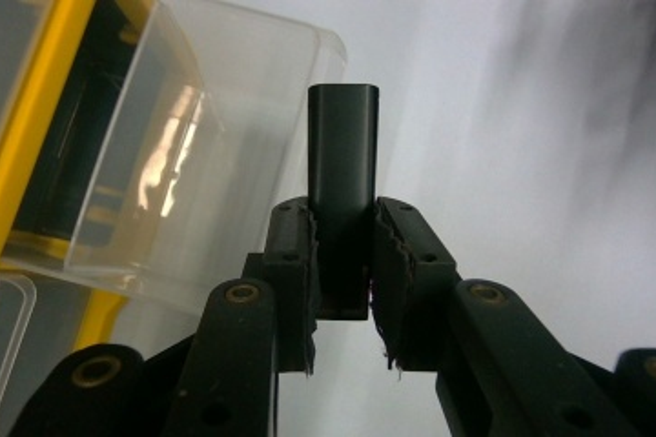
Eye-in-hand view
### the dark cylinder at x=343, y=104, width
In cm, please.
1.5 cm

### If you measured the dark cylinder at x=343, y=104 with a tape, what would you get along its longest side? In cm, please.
5.4 cm

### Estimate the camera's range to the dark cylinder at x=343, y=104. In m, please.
0.089 m

